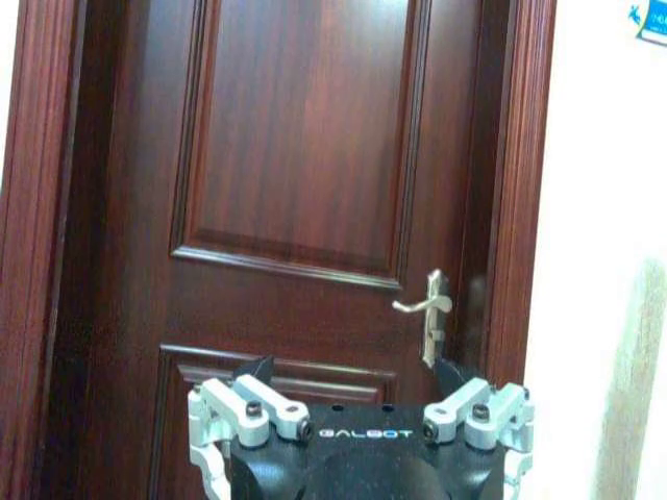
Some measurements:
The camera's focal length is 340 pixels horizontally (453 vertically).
Relative to the camera, pixel <609, 242> sits at a depth of 633 millimeters.
Of pixel <43, 464> and pixel <97, 315>, the one with the larger depth is pixel <97, 315>.
The z-distance from the camera to pixel <99, 199> is 582 millimeters.
A string stretched from pixel <214, 85> to pixel <97, 315> would measure 374 millimeters.
Pixel <214, 85> has a depth from the camera of 631 millimeters.
The distance between the camera and pixel <147, 51> comes out to 612 millimeters.
